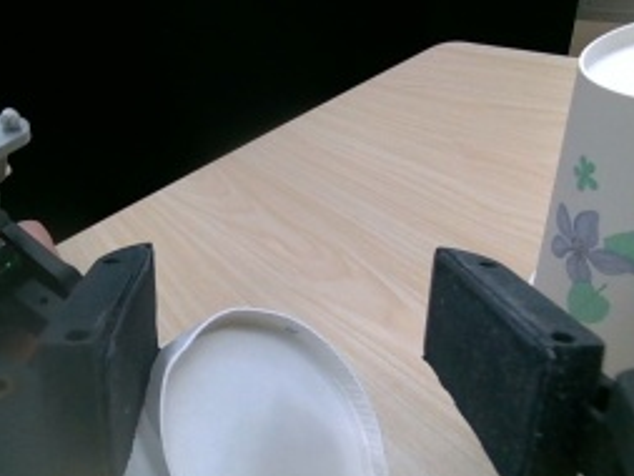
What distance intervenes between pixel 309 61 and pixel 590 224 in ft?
2.860

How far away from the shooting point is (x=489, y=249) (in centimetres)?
36.5

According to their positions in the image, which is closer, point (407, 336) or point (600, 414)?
point (600, 414)

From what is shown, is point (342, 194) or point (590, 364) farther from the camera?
point (342, 194)

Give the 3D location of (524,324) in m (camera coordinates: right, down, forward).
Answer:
(0.028, 0.012, 0.079)

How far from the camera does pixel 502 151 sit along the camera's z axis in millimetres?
456

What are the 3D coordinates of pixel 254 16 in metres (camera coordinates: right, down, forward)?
(-0.101, -0.351, 0.863)

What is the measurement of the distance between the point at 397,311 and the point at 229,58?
2.132 ft

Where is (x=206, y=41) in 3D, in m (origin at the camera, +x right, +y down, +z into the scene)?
(-0.171, -0.303, 0.831)

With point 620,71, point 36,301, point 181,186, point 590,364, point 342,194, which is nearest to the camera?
point 590,364

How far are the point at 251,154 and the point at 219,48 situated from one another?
37.7 cm

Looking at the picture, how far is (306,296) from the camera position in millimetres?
362

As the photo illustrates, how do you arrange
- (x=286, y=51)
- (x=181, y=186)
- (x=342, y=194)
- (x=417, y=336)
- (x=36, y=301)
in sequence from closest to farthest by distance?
(x=36, y=301) → (x=417, y=336) → (x=342, y=194) → (x=181, y=186) → (x=286, y=51)

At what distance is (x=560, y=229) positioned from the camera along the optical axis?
0.156m

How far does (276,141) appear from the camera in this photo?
0.559 m

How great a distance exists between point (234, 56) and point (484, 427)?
857 millimetres

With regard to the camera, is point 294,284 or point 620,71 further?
point 294,284

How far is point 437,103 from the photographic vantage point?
1.794ft

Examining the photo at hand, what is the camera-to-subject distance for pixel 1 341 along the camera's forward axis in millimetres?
177

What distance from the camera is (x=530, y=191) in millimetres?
405

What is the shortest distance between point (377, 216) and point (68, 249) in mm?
278

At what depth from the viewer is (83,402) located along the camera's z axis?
0.066m

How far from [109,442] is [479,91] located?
53.8 centimetres
